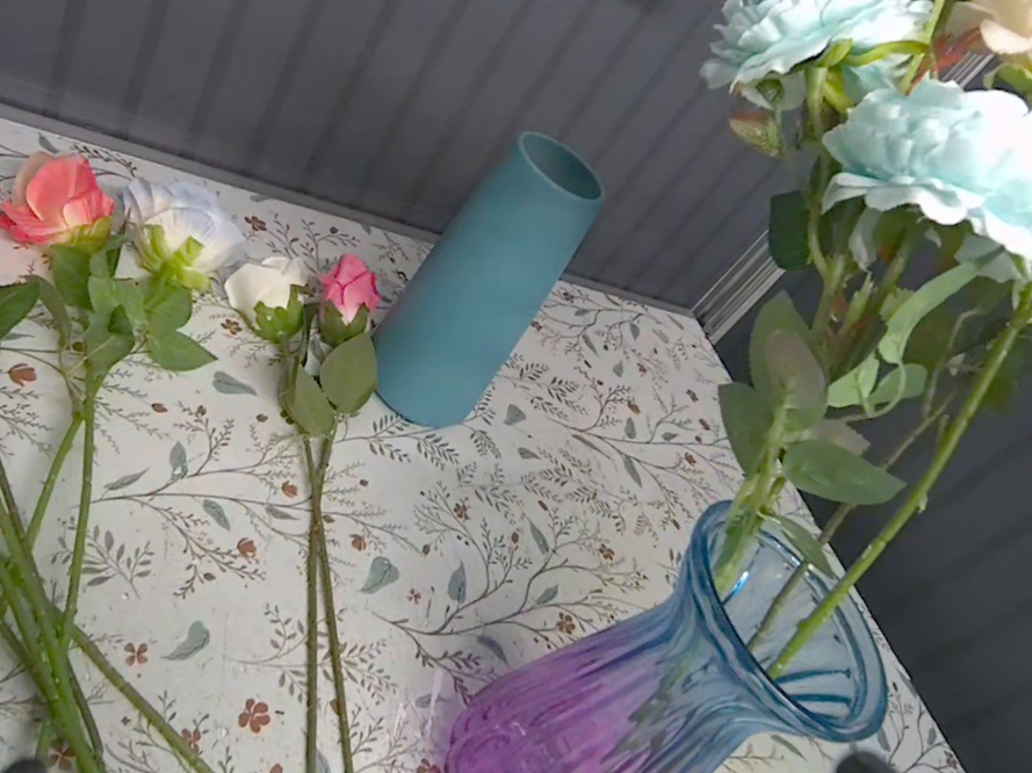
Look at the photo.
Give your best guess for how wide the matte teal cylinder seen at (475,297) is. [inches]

3.3 inches

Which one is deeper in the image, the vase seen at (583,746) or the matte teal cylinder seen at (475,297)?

The matte teal cylinder

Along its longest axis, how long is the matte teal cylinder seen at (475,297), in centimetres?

22.1 centimetres

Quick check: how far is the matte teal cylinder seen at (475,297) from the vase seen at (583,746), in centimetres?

27.8 centimetres

